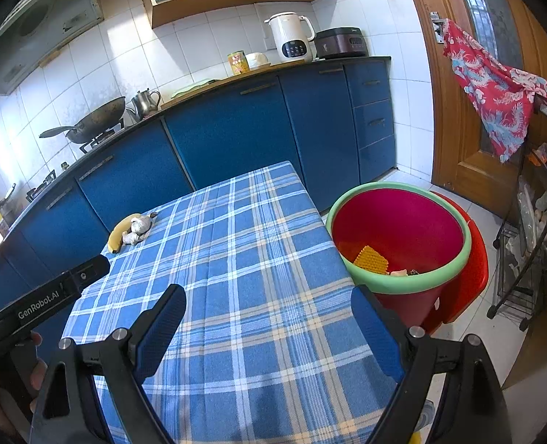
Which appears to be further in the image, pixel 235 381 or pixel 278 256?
pixel 278 256

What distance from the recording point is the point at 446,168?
987 millimetres

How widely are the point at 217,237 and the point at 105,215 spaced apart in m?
0.59

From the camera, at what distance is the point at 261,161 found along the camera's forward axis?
2.890 feet

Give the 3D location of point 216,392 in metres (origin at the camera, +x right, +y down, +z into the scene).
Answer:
(-0.057, 0.170, 0.170)

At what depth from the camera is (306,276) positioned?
264 mm

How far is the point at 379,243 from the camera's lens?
0.46 metres

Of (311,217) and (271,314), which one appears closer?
(271,314)

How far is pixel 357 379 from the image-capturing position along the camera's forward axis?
0.497 feet

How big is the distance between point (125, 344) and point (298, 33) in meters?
1.20

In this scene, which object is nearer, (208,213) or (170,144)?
(208,213)

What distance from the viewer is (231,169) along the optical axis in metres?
0.83

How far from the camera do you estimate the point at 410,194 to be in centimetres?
37.5

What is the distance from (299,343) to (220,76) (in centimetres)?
133.4

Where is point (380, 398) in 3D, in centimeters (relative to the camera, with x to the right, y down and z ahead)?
(9.2, 15.0, 13.0)

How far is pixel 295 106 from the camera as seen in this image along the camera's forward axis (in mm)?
839

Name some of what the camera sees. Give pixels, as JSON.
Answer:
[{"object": "wire rack", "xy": [527, 246]}, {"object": "wooden door", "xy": [469, 137]}, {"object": "red patterned cloth", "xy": [491, 90]}]

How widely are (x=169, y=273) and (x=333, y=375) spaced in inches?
11.48
